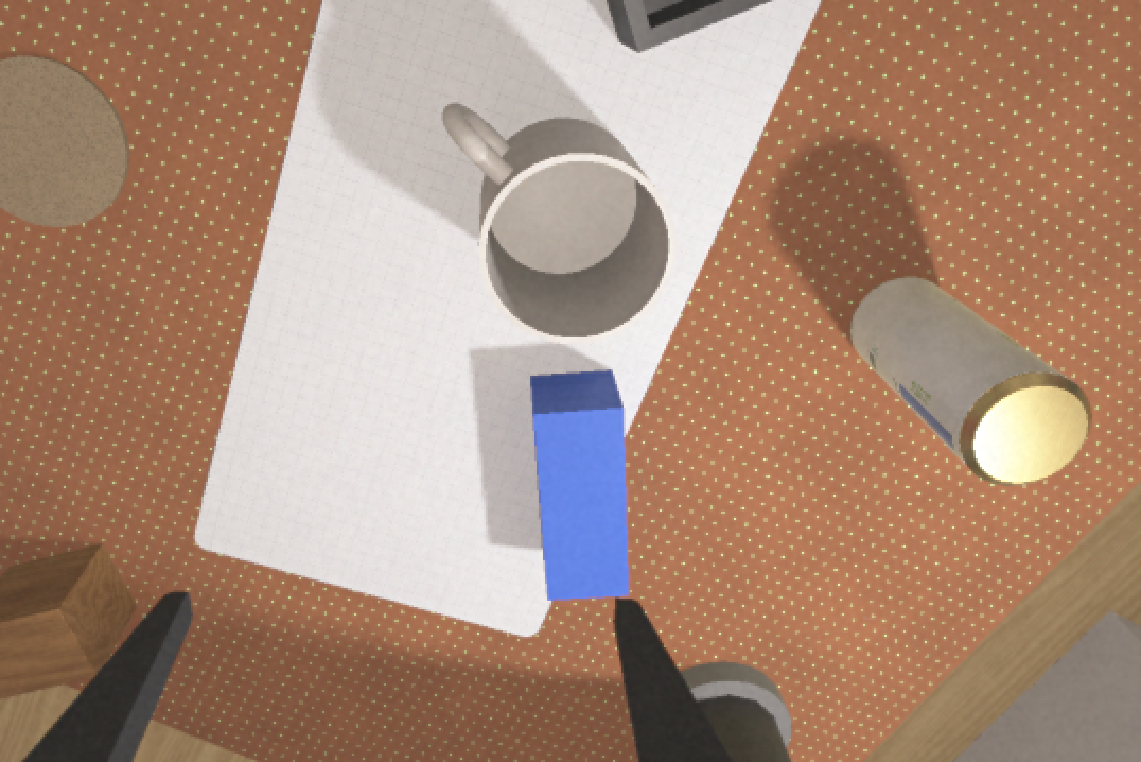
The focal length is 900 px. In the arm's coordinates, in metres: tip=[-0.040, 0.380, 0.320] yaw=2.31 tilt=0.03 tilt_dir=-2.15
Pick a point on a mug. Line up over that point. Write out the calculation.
Mug: pixel (567, 228)
Where the gripper would land: (465, 144)
Error right in the picture ≈ 0.054 m
Error up in the picture ≈ -0.042 m
Picture right, in the arm's axes = (cos(yaw), sin(yaw)) = (cos(2.31), sin(2.31)) = (-0.674, 0.739)
Picture up, in the arm's axes = (-sin(yaw), cos(yaw)) = (-0.739, -0.674)
Move = error right × picture right + error up × picture up = 0.054 × (-0.674, 0.739) + (-0.042) × (-0.739, -0.674) = (-0.005, 0.068) m
New position = tip + move = (-0.040, 0.380) + (-0.005, 0.068) = (-0.045, 0.448) m
Length of the move = √((-0.005)² + 0.068²) = 0.068 m
Lined up to begin with (within 0.02 m)? 0.068 ≥ 0.02, so no
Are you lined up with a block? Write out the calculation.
Block: pixel (582, 482)
Where the gripper would land: (465, 144)
Error right in the picture ≈ 0.065 m
Error up in the picture ≈ -0.169 m
Picture right, in the arm's axes = (cos(yaw), sin(yaw)) = (cos(2.31), sin(2.31)) = (-0.674, 0.739)
Picture up, in the arm's axes = (-sin(yaw), cos(yaw)) = (-0.739, -0.674)
Move = error right × picture right + error up × picture up = 0.065 × (-0.674, 0.739) + (-0.169) × (-0.739, -0.674) = (0.081, 0.162) m
New position = tip + move = (-0.040, 0.380) + (0.081, 0.162) = (0.041, 0.542) m
Length of the move = √(0.081² + 0.162²) = 0.181 m
Lined up (within 0.02 m)? 0.181 ≥ 0.02, so no
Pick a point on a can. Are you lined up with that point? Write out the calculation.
Can: pixel (972, 383)
Where the gripper would land: (465, 144)
Error right in the picture ≈ 0.217 m
Error up in the picture ≈ -0.075 m
Picture right, in the arm's axes = (cos(yaw), sin(yaw)) = (cos(2.31), sin(2.31)) = (-0.674, 0.739)
Picture up, in the arm's axes = (-sin(yaw), cos(yaw)) = (-0.739, -0.674)
Move = error right × picture right + error up × picture up = 0.217 × (-0.674, 0.739) + (-0.075) × (-0.739, -0.674) = (-0.091, 0.211) m
New position = tip + move = (-0.040, 0.380) + (-0.091, 0.211) = (-0.131, 0.591) m
Length of the move = √((-0.091)² + 0.211²) = 0.230 m
Lined up (within 0.02 m)? 0.230 ≥ 0.02, so no
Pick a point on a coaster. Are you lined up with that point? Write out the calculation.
Coaster: pixel (43, 141)
Where the gripper would land: (465, 144)
Error right in the picture ≈ -0.215 m
Error up in the picture ≈ -0.001 m
Picture right, in the arm's axes = (cos(yaw), sin(yaw)) = (cos(2.31), sin(2.31)) = (-0.674, 0.739)
Picture up, in the arm's axes = (-sin(yaw), cos(yaw)) = (-0.739, -0.674)
Move = error right × picture right + error up × picture up = -0.215 × (-0.674, 0.739) + (-0.001) × (-0.739, -0.674) = (0.146, -0.158) m
New position = tip + move = (-0.040, 0.380) + (0.146, -0.158) = (0.106, 0.222) m
Length of the move = √(0.146² + (-0.158)²) = 0.215 m
Lined up (within 0.02 m)? 0.215 ≥ 0.02, so no
